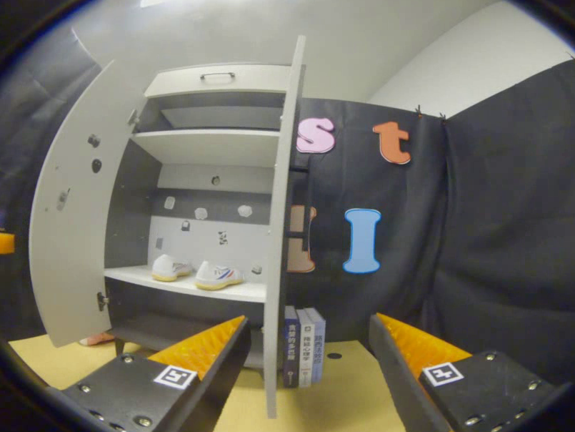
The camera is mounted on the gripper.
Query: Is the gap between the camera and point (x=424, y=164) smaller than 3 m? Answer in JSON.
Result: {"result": true}
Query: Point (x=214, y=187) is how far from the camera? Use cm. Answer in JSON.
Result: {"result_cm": 85.4}
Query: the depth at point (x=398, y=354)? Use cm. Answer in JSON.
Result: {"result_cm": 8.3}
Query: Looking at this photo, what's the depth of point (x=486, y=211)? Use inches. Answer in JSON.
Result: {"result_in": 29.1}
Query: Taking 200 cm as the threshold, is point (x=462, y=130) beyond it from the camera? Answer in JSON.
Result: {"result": false}
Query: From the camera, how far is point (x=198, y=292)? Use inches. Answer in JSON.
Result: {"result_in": 19.8}
